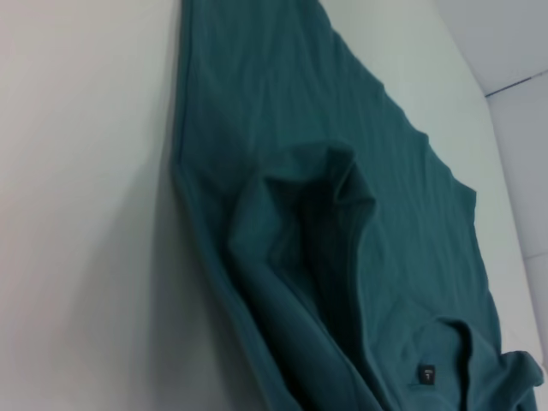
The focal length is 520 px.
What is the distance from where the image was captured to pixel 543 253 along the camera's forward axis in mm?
905

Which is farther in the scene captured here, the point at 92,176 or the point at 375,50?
the point at 375,50

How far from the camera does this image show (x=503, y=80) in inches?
42.35

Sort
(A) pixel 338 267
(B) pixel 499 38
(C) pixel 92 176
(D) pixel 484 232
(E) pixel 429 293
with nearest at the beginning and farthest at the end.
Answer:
(C) pixel 92 176 < (A) pixel 338 267 < (E) pixel 429 293 < (D) pixel 484 232 < (B) pixel 499 38

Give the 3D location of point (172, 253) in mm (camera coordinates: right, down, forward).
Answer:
(-42, 19, 228)

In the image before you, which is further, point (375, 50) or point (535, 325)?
point (535, 325)

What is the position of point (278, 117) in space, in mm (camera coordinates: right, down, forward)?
(7, -60, 342)

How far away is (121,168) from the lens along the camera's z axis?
21.9 centimetres

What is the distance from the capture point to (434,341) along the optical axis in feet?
1.430

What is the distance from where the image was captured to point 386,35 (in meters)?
0.628

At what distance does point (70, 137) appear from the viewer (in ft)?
0.665

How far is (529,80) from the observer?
1070 millimetres

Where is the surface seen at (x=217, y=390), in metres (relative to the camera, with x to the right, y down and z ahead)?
(-0.022, 0.079, 0.226)

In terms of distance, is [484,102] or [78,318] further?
[484,102]

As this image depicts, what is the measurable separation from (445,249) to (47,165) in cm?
45.3

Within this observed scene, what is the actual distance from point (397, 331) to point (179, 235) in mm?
220

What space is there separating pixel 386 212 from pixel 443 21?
661mm

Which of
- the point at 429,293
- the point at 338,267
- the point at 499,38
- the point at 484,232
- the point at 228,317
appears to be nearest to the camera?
the point at 228,317

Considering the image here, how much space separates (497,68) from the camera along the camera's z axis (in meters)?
1.052

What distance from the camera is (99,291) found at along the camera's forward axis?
193 millimetres

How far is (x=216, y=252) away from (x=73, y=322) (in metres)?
0.078

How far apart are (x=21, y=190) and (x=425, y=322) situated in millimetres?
350

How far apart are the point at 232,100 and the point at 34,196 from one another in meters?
0.145
